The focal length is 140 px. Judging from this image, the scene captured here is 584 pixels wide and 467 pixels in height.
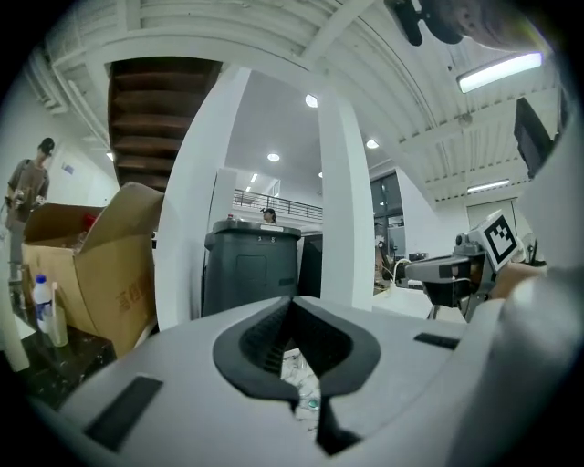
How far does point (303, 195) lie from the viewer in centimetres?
719.0

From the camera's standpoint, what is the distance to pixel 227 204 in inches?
65.65

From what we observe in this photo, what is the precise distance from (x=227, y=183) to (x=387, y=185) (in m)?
6.822

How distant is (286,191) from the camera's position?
6.619 m

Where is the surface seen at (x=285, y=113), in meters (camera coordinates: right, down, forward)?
(-0.233, -4.065, 3.878)

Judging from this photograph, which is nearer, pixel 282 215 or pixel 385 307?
pixel 385 307

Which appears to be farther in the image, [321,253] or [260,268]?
[321,253]

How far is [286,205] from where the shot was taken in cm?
649.4

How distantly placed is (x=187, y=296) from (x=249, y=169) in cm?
649.7

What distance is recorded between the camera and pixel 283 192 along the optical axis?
6.517 m

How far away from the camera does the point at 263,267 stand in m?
0.720

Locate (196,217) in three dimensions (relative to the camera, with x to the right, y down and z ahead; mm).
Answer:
(-638, -93, 813)

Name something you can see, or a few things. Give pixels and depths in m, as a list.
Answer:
- dark bin (252, 269): 0.687 m

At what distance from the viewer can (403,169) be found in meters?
2.045

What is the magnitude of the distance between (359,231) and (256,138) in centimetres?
581.9

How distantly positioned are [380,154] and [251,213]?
19.633ft

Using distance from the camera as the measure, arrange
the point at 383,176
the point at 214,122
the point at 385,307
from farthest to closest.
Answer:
1. the point at 383,176
2. the point at 385,307
3. the point at 214,122

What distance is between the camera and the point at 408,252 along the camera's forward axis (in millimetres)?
4531
